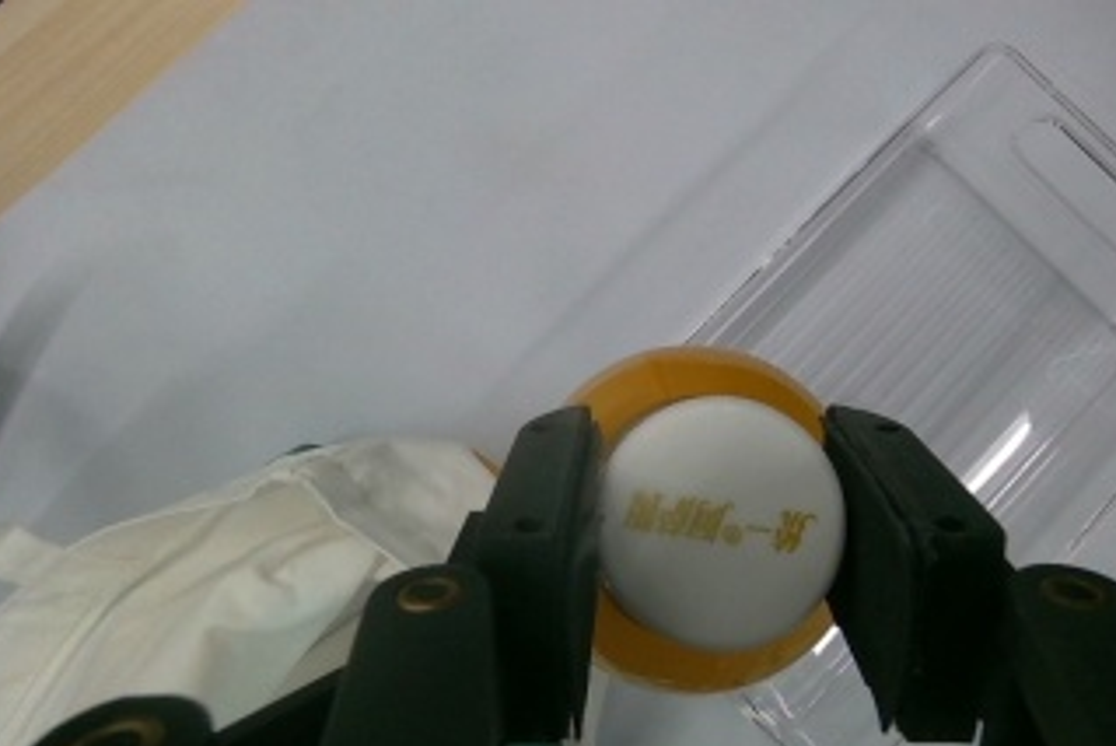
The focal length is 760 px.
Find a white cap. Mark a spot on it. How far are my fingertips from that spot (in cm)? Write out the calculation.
Where the fingertips would meet: pixel (701, 471), depth: about 11.4 cm
White cap: pixel (722, 495), depth: about 9.2 cm
Forward = object depth - fingertip depth = 9.2 - 11.4 = -2.2 cm
Right of the fingertips: about 0.1 cm
Down from the fingertips: about 0.2 cm
Distance = sqrt(forward^2 + right^2 + down^2) = sqrt((-2.2)^2 + 0.1^2 + 0.2^2) = 2.2 cm
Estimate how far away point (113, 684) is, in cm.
25.8
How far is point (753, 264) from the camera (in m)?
0.357
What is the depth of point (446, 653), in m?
0.062
